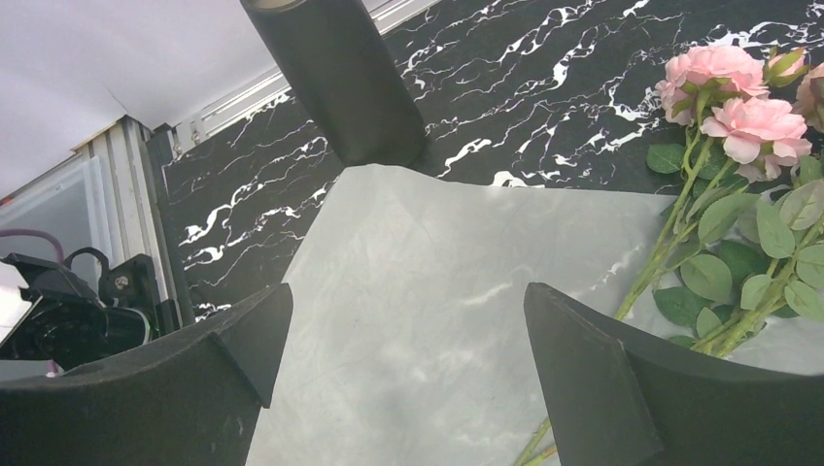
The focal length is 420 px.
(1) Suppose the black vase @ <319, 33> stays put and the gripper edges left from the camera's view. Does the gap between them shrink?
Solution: yes
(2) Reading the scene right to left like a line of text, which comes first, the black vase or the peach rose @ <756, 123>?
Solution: the peach rose
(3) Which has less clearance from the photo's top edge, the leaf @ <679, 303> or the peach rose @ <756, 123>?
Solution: the peach rose
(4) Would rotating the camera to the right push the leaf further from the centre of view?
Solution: no
